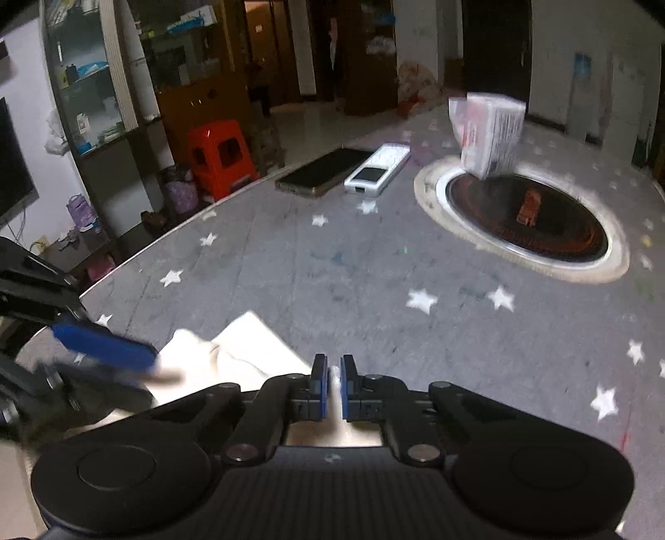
Taking the point at (338, 186) as the reference, how far behind it is the point at (543, 120) in depth? Roughly is fine. Reply in plain English.
The point at (543, 120) sits 2.7 m further back.

Taking the point at (299, 316) as the reference, how far behind it is the point at (177, 206) in depth? Roughly is fine. Reply in plain English.
The point at (177, 206) sits 1.4 m further back.

Taking the point at (492, 227) as the reference, how far behind it is the point at (392, 85) in depth? Roughly is fine. Reply in plain English.
The point at (392, 85) sits 3.0 m further back.

How far is the point at (177, 206) to the point at (392, 85)? Roughly is fine. Reply in plain English.
Looks like 3.2 m.

Estimate depth: the point at (381, 31). Roughly is fine. Reply in plain English.
Its depth is about 2.8 m.

How much distance lies between the point at (492, 227) and the point at (381, 31), point to point? Roughly is fine. Reply in plain English.
4.0 m or so.

Based on this photo, what's the distance between the point at (299, 316) and the point at (338, 186)? Roughly is fine. Reply in plain English.
Around 0.2 m, point to point.

